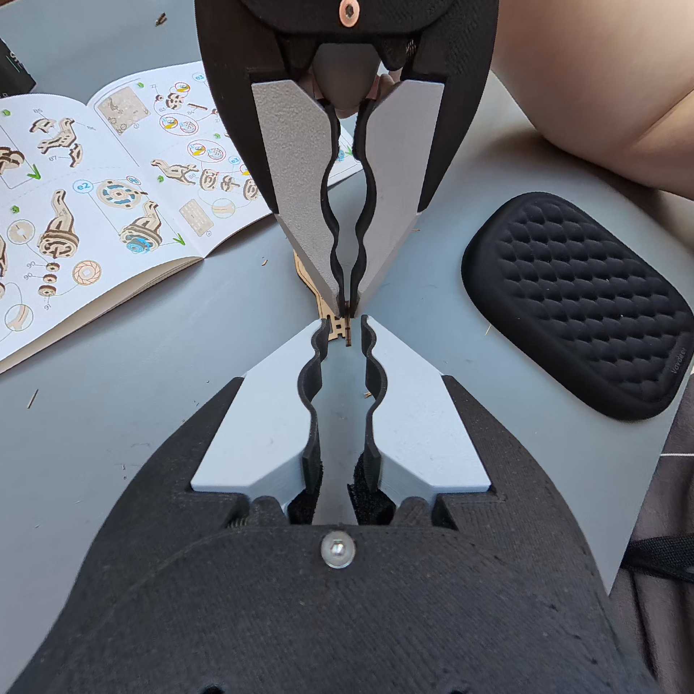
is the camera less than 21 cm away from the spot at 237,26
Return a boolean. true
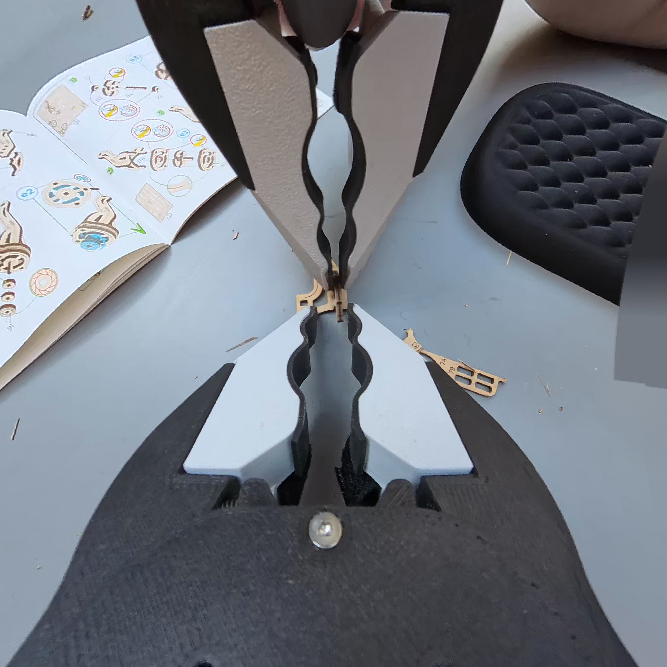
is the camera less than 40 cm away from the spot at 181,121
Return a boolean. true
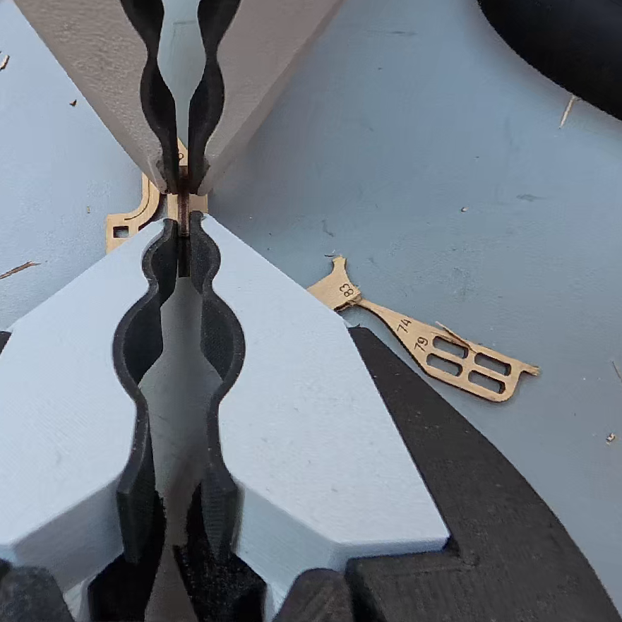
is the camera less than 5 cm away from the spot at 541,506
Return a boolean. false
